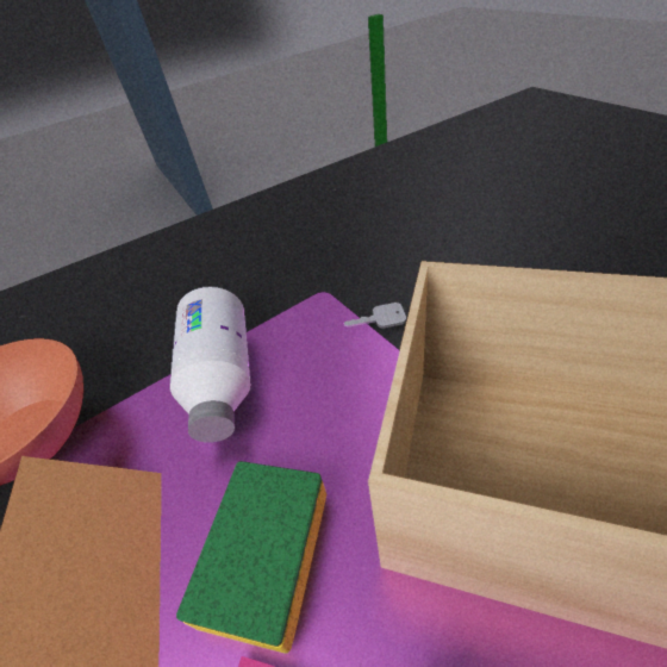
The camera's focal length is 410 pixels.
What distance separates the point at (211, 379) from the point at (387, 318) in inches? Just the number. 6.4
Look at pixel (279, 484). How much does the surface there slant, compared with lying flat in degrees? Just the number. 0
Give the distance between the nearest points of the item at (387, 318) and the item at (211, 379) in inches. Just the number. 3.4
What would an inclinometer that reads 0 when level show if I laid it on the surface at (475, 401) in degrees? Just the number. 0
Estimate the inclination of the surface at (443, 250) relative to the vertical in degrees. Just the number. 90
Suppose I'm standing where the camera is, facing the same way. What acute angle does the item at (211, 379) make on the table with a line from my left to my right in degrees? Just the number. 78
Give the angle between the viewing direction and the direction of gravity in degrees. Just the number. 45
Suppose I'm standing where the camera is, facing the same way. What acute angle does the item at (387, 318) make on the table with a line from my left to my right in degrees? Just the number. 9
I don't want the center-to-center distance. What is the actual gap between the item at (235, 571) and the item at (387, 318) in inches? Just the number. 5.9
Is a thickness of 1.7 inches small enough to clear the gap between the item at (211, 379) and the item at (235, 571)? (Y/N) N
